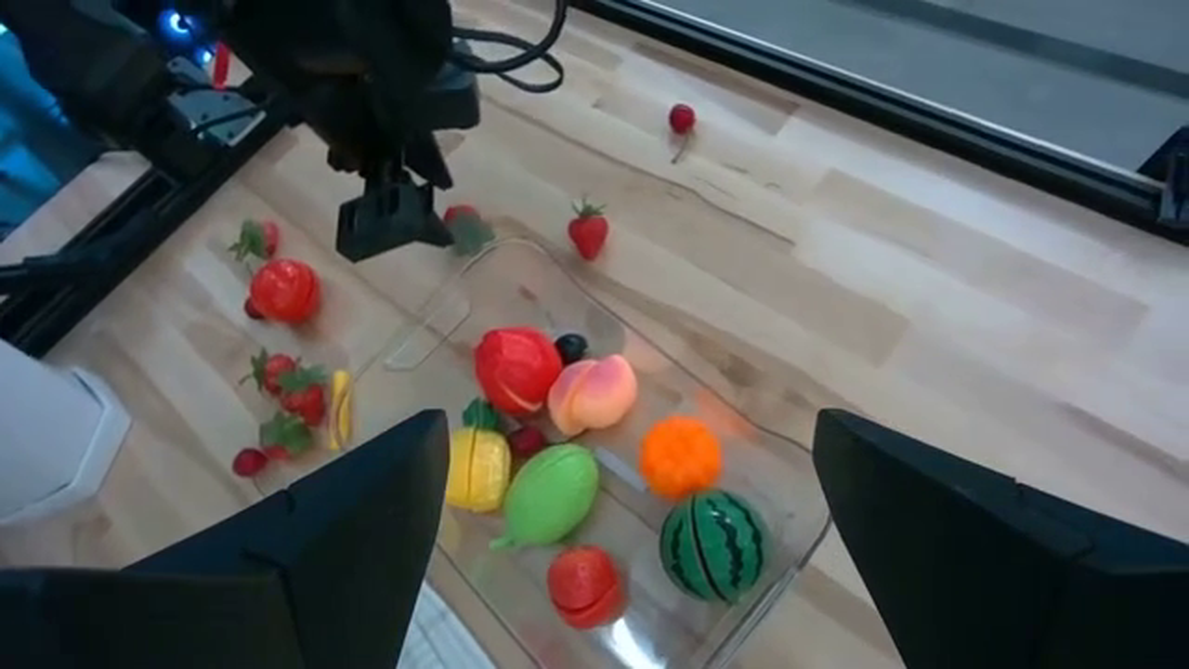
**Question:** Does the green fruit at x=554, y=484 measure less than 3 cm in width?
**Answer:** no

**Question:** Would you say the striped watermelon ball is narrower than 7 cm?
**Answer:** yes

